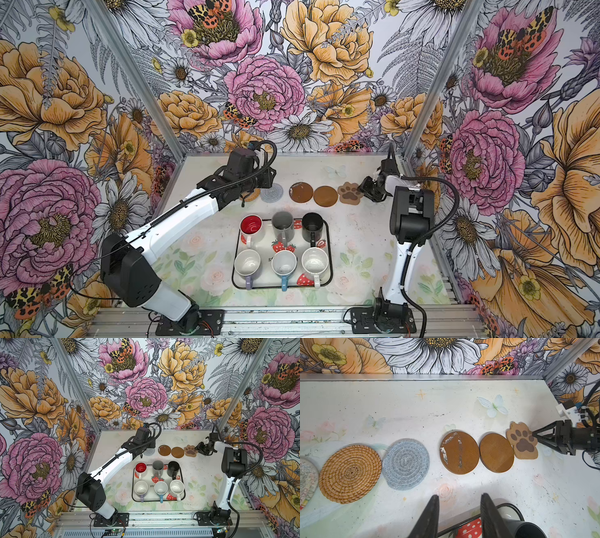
The separation between the fingertips and the paw at <522, 441> measures 40.8 cm.
